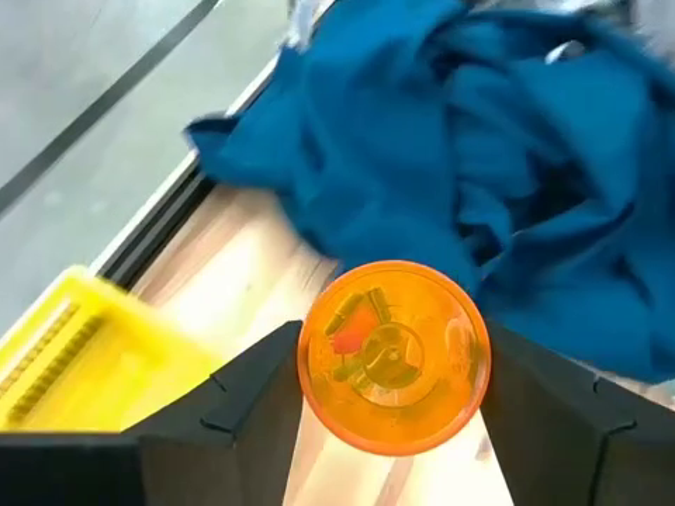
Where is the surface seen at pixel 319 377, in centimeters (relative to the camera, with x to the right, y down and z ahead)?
(-0.3, 2.4, 8.9)

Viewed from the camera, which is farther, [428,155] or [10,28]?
[10,28]

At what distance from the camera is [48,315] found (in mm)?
293

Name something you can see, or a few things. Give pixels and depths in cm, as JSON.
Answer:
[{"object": "orange bottle", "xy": [391, 357], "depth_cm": 8.8}]

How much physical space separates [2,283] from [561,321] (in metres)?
1.463

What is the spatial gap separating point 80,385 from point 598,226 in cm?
35.3

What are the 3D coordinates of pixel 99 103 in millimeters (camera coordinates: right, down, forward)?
(-807, -508, 1562)

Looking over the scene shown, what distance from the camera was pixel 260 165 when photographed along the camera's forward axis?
339mm

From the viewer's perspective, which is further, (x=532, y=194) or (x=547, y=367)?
(x=532, y=194)

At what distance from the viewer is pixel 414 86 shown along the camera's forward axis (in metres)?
0.301

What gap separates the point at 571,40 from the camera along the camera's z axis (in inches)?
12.81

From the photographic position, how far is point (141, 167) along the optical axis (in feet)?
4.706

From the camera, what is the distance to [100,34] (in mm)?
1708

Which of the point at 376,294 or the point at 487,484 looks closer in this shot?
the point at 376,294

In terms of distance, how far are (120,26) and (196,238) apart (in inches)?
68.59

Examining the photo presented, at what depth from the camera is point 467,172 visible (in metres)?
0.303

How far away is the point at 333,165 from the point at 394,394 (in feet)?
0.735

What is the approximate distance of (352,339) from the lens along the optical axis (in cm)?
9.0
